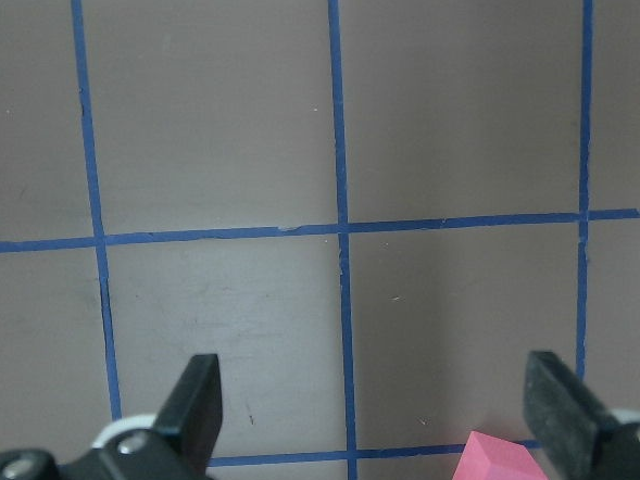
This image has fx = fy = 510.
<question>Report the depth value at point column 546, row 314. Answer in meters. Roughly is fine. Answer in JSON.</question>
<answer>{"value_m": 0.51}</answer>
<question>From the viewpoint of this shot, is point column 203, row 106 under 0.9 m away? Answer in JSON.</question>
<answer>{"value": true}</answer>
<question>Distance from camera to point column 564, row 207: does it exceed 0.2 m? Answer in JSON.</question>
<answer>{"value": true}</answer>
<question>Say the depth of point column 290, row 464. Answer in meters. Roughly is fine. Answer in JSON.</question>
<answer>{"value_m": 0.53}</answer>
<question>How far from the camera would you say point column 379, row 455 is? Answer in meters. Roughly is fine. Answer in JSON.</question>
<answer>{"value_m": 0.52}</answer>
<question>camera to point column 212, row 19 distance pls
Answer in meters. Roughly is fine. Answer in JSON.</question>
<answer>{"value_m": 0.47}</answer>
<question>Depth reading at point column 61, row 75? Answer in meters. Roughly is fine. Answer in JSON.</question>
<answer>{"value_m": 0.48}</answer>
